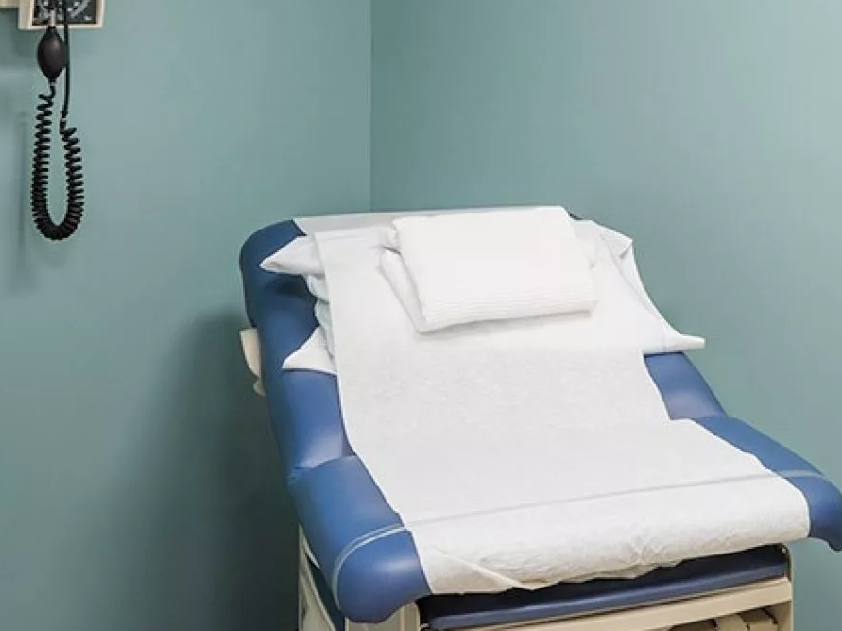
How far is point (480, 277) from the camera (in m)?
2.697
